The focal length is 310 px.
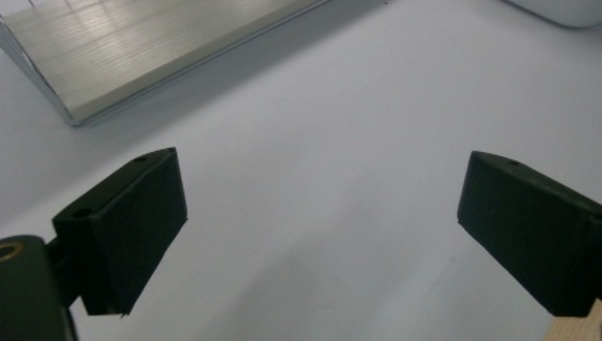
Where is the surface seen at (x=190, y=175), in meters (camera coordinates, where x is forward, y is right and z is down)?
(0.178, -0.063, 0.003)

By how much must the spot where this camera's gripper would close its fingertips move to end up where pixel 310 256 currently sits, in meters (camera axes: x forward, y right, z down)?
(0.037, -0.006, 0.035)

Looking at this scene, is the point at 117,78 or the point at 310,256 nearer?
the point at 310,256

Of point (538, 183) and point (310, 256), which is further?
point (310, 256)

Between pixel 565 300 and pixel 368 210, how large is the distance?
100mm

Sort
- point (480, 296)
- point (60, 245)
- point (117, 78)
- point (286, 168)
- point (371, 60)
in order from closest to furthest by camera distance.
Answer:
point (60, 245) < point (480, 296) < point (286, 168) < point (117, 78) < point (371, 60)

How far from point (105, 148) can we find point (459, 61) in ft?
0.86

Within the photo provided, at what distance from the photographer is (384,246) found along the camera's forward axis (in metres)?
0.15

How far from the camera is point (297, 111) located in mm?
208

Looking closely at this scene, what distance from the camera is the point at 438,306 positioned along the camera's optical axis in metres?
0.14

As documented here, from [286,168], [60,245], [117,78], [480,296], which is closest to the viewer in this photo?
[60,245]

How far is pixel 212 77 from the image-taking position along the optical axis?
0.752 ft

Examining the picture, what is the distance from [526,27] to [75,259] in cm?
35.2

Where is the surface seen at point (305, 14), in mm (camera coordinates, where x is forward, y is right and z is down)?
(279, 6, -141)

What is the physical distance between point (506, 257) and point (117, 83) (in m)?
0.23

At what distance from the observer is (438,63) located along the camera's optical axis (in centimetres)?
23.9

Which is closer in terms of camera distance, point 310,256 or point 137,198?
point 137,198

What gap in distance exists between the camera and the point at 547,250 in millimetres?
70

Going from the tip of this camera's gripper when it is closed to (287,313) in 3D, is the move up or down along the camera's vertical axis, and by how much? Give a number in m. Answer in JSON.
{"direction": "down", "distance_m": 0.056}

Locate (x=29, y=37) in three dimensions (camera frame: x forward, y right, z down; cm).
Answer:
(23.6, -20.9, -10.2)

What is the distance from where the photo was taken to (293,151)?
188mm

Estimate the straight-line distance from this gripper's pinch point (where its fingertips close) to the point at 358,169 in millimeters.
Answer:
72

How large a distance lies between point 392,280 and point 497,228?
7.0cm

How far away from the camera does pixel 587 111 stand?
0.688 ft

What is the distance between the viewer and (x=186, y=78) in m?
0.23

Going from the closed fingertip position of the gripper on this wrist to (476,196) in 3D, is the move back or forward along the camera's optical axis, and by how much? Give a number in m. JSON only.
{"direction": "back", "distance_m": 0.022}
